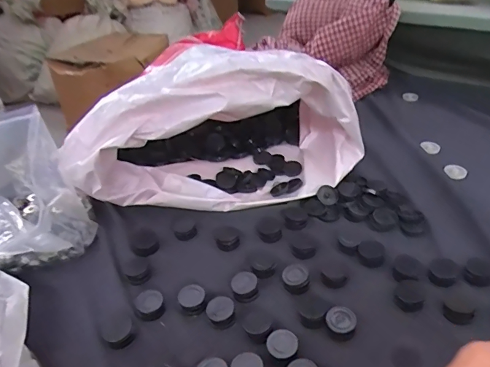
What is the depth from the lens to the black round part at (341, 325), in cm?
46.2
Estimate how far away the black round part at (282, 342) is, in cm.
43.8
